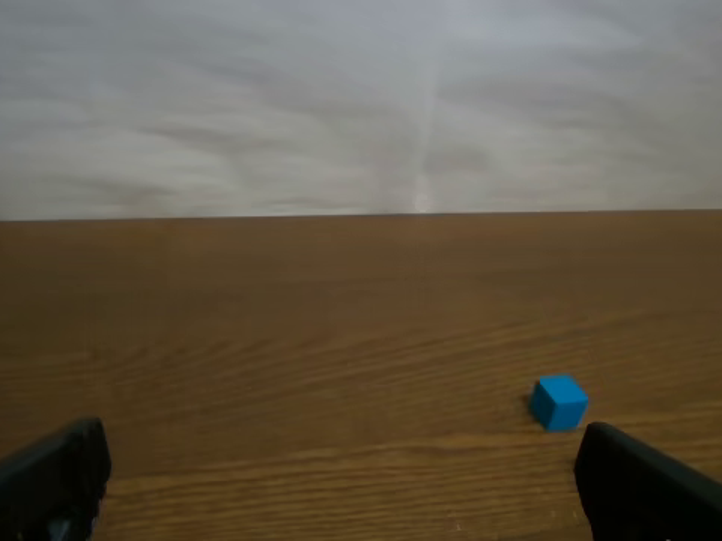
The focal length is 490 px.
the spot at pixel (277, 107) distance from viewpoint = 22.6 in.
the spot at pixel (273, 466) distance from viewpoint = 11.8 in.
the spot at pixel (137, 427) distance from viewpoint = 12.4 in.
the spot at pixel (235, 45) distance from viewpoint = 20.8 in.
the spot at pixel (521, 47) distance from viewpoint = 23.9 in.
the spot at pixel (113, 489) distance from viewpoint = 10.8 in.
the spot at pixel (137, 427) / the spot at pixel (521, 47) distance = 23.2 in.
